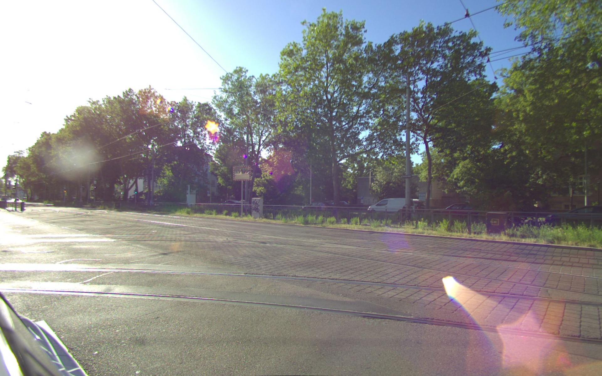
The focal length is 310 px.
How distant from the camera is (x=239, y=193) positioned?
74750 millimetres

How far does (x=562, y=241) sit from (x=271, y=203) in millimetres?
25993

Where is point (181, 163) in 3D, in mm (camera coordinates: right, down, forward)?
(-17469, -3427, 47669)

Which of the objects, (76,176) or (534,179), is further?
(76,176)

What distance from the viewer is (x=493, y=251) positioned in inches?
342

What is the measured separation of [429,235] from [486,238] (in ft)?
6.17

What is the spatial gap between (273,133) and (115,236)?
84.8 ft

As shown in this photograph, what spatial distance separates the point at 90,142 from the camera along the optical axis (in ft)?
167

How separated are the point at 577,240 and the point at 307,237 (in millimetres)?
8309

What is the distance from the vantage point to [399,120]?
2357 cm

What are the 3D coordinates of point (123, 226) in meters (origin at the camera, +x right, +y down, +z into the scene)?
(-9.49, 2.11, 17.14)

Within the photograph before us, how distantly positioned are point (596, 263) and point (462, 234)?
16.3ft

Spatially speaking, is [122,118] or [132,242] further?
[122,118]

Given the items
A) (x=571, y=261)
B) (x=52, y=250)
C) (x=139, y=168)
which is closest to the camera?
(x=571, y=261)

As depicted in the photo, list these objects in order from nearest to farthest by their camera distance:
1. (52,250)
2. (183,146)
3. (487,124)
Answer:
(52,250) → (487,124) → (183,146)

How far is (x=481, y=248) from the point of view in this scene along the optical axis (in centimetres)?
917

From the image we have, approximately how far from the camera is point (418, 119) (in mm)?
27726

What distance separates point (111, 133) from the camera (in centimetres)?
5538

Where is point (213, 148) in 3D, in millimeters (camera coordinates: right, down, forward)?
(-11515, -5228, 43609)

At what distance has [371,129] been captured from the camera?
95.9 feet

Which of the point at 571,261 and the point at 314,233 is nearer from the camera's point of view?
the point at 571,261

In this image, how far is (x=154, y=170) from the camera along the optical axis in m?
56.5

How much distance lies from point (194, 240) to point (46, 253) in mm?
3992
